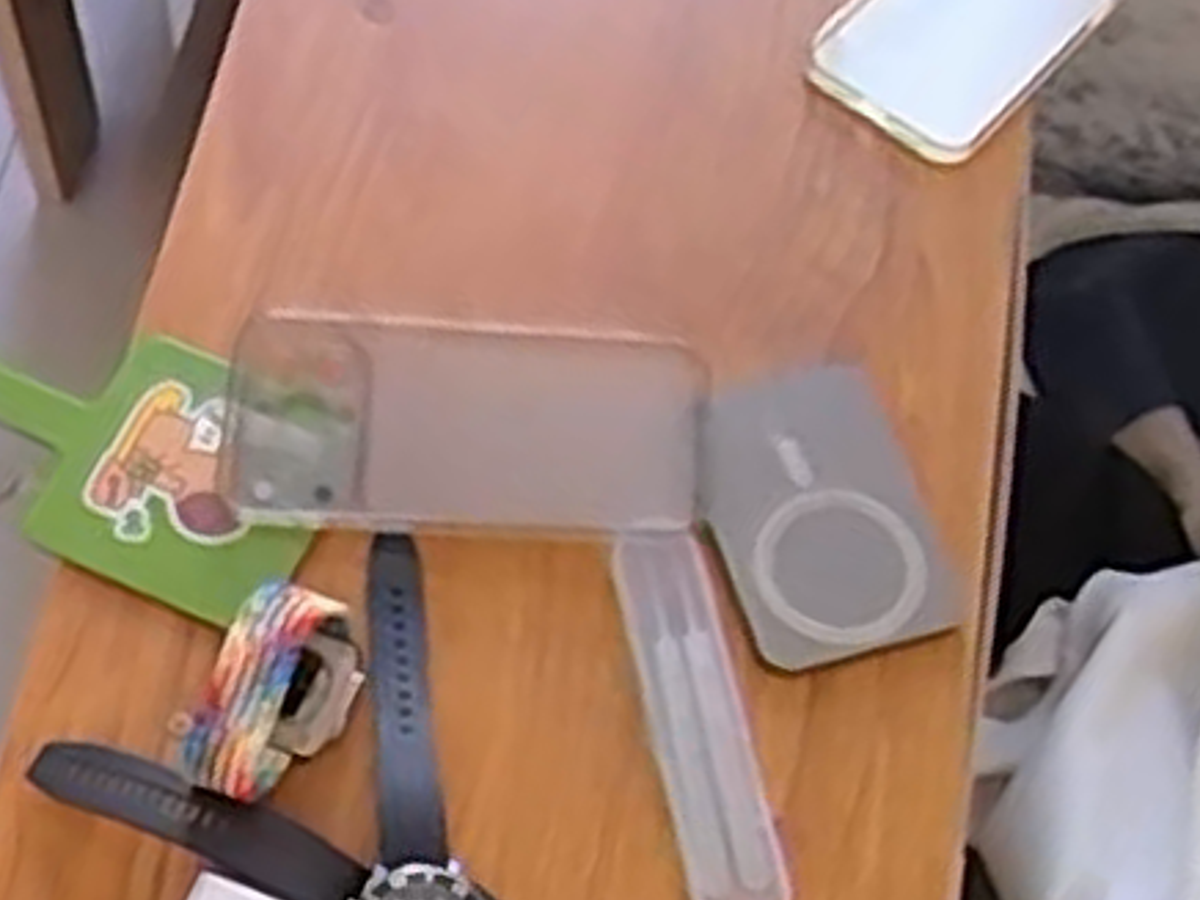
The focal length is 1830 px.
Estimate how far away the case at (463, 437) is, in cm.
61.1
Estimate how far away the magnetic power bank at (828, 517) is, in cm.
59.5
